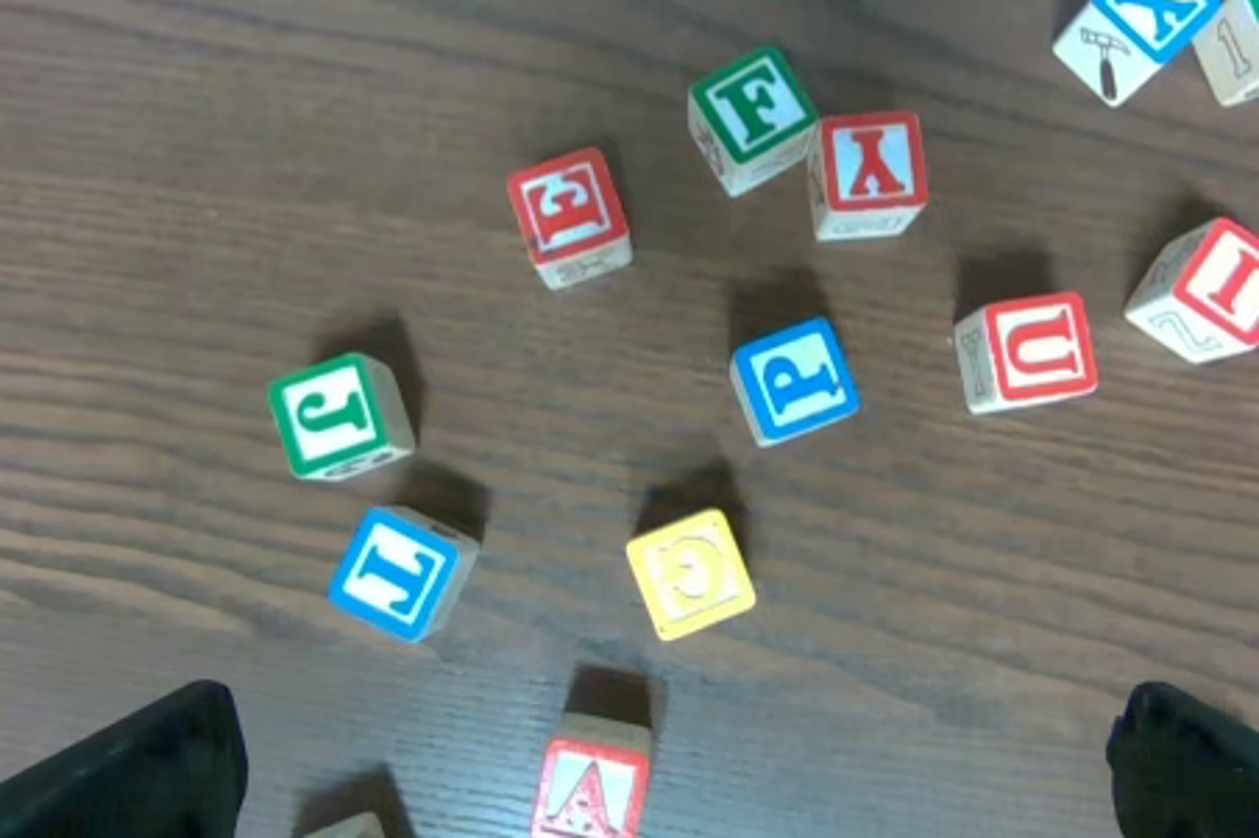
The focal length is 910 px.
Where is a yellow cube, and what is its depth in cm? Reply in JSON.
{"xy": [683, 555], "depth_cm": 26.1}
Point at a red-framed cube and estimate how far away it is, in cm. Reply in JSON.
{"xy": [561, 190], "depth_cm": 27.1}
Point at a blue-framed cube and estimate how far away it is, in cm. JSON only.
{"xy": [789, 368], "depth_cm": 26.6}
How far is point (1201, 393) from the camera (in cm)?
29.4
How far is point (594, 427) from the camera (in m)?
0.295
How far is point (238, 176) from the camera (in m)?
0.303
